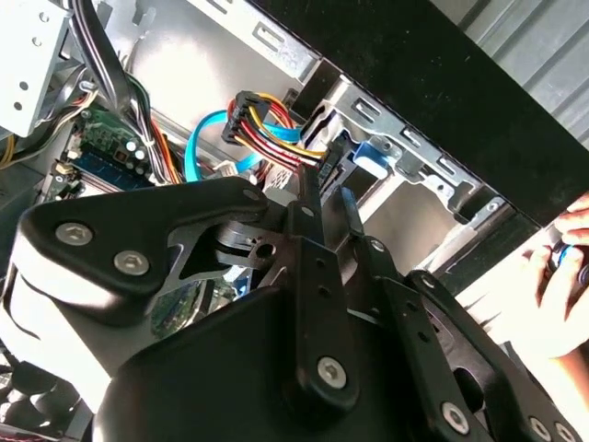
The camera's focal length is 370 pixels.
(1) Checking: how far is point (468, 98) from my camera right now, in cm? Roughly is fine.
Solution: 14 centimeters
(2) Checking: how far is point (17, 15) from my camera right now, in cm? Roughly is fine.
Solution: 13 centimeters
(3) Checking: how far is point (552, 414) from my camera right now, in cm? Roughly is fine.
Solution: 8 centimeters
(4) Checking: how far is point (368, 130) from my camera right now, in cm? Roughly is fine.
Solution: 15 centimeters
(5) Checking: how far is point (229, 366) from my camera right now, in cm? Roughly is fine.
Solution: 6 centimeters
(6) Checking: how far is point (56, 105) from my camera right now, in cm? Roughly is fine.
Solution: 23 centimeters
